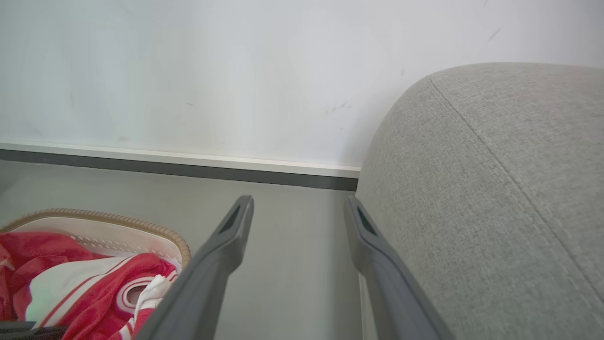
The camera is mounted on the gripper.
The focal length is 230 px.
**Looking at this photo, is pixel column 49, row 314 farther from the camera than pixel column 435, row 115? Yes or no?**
Yes

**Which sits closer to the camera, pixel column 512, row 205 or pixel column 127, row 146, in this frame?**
Pixel column 512, row 205

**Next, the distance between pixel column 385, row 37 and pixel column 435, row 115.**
Roughly 225mm

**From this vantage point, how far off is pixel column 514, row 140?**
Roughly 134mm

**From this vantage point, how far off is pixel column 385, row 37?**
Roughly 340mm

